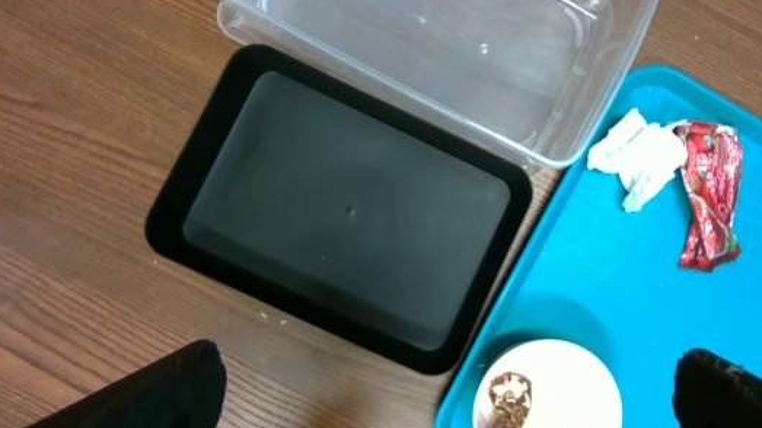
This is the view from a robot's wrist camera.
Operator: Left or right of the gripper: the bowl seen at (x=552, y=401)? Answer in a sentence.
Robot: Compared with the jaws, the bowl seen at (x=552, y=401) is off to the right.
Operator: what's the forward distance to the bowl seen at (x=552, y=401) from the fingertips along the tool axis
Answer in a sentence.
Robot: Depth-wise, along the approach, the bowl seen at (x=552, y=401) lies in front of the fingers by 8.5 inches.
